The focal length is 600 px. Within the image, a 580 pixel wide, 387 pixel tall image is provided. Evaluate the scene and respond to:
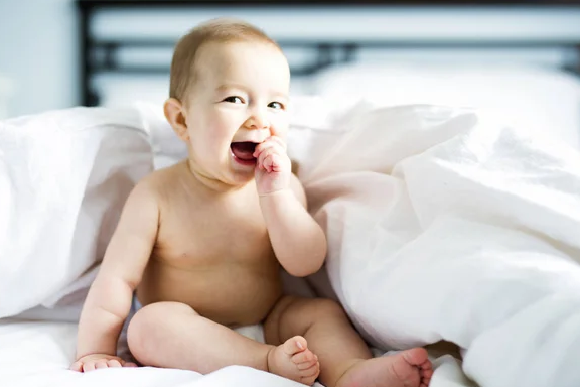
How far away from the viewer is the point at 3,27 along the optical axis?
2.24 meters

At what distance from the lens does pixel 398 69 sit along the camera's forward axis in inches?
78.0

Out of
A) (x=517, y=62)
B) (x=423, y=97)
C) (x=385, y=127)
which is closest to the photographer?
(x=385, y=127)

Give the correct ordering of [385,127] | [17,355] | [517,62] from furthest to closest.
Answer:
1. [517,62]
2. [385,127]
3. [17,355]

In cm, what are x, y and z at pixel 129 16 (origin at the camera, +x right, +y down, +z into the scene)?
(-61, -67, 227)

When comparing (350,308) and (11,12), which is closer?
(350,308)

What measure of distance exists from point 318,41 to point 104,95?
840 mm

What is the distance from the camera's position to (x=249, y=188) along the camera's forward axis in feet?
3.12

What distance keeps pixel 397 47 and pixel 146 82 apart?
952 millimetres

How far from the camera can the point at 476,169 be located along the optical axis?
745 mm

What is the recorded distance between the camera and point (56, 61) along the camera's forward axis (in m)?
2.26

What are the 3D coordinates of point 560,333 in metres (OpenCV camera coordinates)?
(0.23, 0.12, 0.51)

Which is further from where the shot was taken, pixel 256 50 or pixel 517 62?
pixel 517 62

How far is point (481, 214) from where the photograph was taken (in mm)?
712

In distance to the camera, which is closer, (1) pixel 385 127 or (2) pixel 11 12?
(1) pixel 385 127

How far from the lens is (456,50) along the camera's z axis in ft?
7.25

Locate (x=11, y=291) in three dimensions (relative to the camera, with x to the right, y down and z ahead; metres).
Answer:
(-0.40, 0.14, 0.85)

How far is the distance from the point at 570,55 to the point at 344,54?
32.8 inches

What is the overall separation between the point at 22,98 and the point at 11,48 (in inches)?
7.4

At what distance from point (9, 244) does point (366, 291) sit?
0.50 m

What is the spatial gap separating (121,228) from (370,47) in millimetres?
1570

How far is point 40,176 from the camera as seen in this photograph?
2.85ft

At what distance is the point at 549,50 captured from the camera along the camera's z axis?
223 cm
